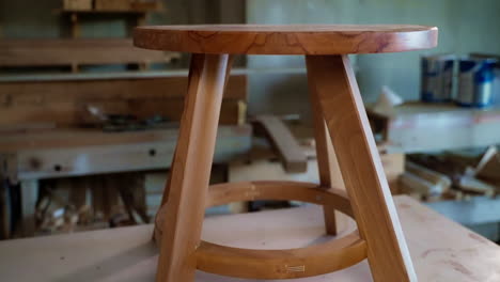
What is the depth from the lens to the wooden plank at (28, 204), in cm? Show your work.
Edge pixels: (29, 180), (29, 236)
Real span across the view: about 19.4 cm
Span in the image = 236 - 180 = 56 px
Focal length: about 570 px
Distance = focal length * real span / span in the image = 570 * 19.4 / 56 = 197.5 cm
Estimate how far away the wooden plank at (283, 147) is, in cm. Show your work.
Edge pixels: (263, 115), (303, 172)
Real span across the view: about 24.3 cm
Span in the image = sqrt((303 - 263)^2 + (172 - 115)^2) = 70 px
Distance = focal length * real span / span in the image = 570 * 24.3 / 70 = 197.9 cm
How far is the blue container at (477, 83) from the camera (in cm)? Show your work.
Edge pixels: (475, 59), (475, 107)
Real span across the view: about 19.8 cm
Span in the image = 107 - 59 = 48 px
Distance = focal length * real span / span in the image = 570 * 19.8 / 48 = 235.1 cm
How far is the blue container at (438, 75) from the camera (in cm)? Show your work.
Edge pixels: (438, 54), (438, 102)
Real span across the view: about 20.8 cm
Span in the image = 102 - 54 = 48 px
Distance = focal length * real span / span in the image = 570 * 20.8 / 48 = 247.0 cm
